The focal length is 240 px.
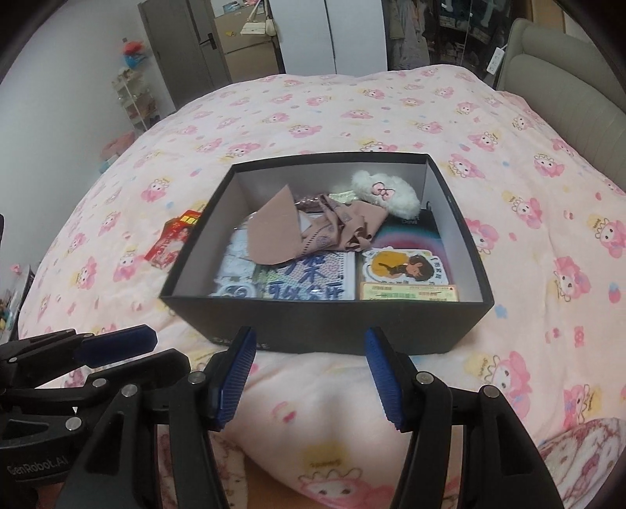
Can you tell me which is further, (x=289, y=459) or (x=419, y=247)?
(x=419, y=247)

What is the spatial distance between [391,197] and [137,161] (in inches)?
35.75

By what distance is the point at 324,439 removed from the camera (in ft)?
0.57

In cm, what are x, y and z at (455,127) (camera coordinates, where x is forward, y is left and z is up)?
(47.9, -38.7, 37.6)

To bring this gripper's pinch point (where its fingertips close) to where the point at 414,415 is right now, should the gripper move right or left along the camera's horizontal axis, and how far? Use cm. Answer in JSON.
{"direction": "right", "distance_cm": 3.2}

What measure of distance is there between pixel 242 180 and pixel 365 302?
289mm

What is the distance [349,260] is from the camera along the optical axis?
0.28m

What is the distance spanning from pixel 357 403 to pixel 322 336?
0.234 ft

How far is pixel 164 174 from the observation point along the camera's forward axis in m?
0.52

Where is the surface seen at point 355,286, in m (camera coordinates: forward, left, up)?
(0.255, -0.049, -0.019)

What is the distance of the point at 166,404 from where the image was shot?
0.06m

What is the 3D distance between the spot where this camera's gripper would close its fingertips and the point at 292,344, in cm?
11.2

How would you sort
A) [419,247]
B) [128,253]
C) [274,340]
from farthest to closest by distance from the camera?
1. [128,253]
2. [419,247]
3. [274,340]

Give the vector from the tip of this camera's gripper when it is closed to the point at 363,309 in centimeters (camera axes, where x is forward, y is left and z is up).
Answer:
(4.4, -3.8, 0.6)

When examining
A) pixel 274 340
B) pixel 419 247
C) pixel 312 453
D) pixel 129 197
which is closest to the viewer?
pixel 312 453

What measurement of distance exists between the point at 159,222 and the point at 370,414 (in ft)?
1.66

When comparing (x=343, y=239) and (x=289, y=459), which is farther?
(x=343, y=239)

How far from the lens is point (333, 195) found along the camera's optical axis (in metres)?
0.35

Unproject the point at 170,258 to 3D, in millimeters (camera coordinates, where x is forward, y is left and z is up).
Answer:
(373, 244, 17)

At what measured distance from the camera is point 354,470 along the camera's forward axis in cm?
15.0

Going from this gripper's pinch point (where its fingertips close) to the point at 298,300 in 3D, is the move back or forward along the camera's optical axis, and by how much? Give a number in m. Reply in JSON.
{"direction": "forward", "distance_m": 0.047}

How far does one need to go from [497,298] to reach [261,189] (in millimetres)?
379

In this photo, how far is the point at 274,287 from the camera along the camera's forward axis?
0.27m

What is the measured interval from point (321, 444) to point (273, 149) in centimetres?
55.3

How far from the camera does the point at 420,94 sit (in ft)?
2.10

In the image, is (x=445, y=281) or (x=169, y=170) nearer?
(x=445, y=281)

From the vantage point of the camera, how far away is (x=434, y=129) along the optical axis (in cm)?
48.4
